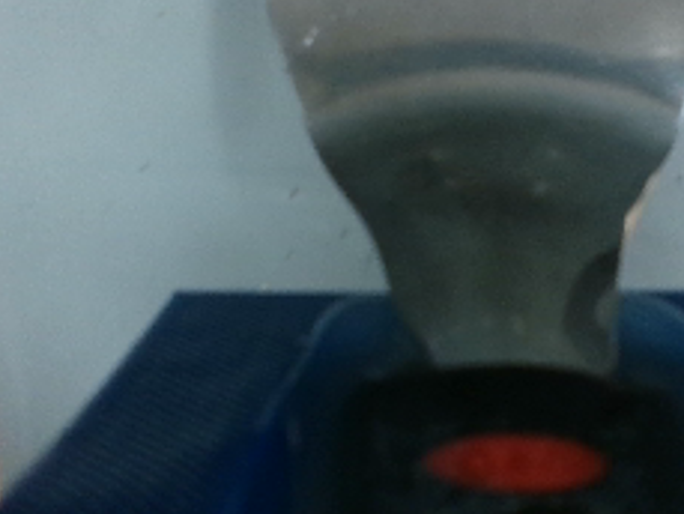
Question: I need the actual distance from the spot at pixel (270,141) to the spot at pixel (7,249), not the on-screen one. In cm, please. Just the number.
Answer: 4

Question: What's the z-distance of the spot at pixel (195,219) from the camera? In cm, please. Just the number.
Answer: 13

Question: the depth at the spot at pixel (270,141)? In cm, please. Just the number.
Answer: 13

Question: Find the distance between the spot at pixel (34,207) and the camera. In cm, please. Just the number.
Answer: 14

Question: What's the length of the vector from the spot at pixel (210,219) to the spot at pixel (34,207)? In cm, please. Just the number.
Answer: 3

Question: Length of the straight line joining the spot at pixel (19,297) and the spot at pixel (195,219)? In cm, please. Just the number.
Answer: 3

